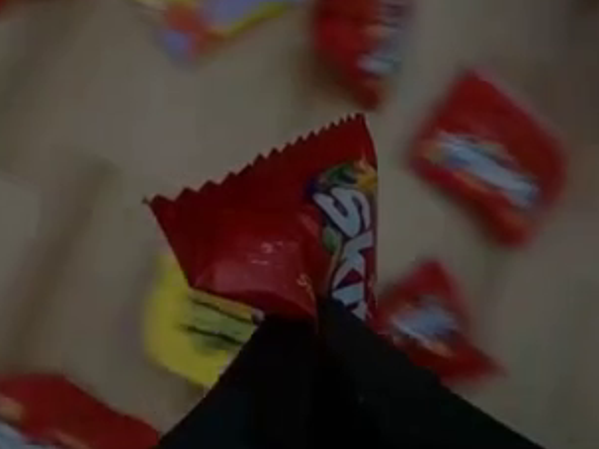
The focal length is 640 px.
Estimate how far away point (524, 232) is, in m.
0.338
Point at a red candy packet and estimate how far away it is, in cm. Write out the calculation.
Pixel: (424, 317)
Opposite edges: (402, 282), (452, 380)
Size in pixels = √((452 - 402)² + (380 - 282)²) = 110 px
Actual size ≈ 5.2 cm
Distance from the camera = focal length · actual size / size in pixels = 640 · 5.2 / 110 = 30.3 cm
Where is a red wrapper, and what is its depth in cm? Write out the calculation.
Pixel: (271, 234)
Opposite edges: (256, 160), (315, 304)
Size in pixels = √((315 - 256)² + (304 - 160)²) = 156 px
Actual size ≈ 2.5 cm
Distance from the camera = focal length · actual size / size in pixels = 640 · 2.5 / 156 = 10.3 cm
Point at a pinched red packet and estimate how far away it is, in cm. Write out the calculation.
Pixel: (362, 6)
Opposite edges: (313, 19), (403, 42)
Size in pixels = √((403 - 313)² + (42 - 19)²) = 93 px
Actual size ≈ 4.9 cm
Distance from the camera = focal length · actual size / size in pixels = 640 · 4.9 / 93 = 33.7 cm
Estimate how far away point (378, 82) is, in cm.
32.9
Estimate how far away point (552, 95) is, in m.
0.370
